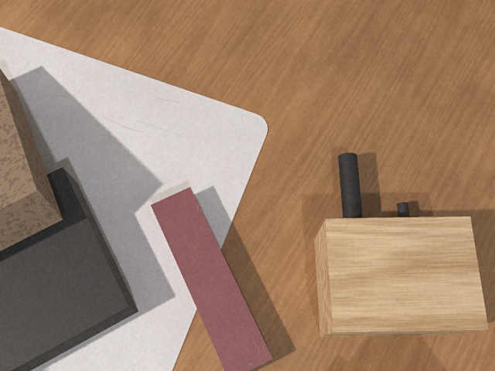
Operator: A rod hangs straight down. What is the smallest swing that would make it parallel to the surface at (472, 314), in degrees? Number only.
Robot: 90
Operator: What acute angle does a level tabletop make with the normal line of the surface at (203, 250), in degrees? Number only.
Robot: 90
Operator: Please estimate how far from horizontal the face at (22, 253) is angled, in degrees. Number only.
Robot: 0
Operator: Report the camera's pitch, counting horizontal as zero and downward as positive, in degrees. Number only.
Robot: 71
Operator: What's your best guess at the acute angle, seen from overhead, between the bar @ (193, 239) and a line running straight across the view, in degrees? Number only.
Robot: 64
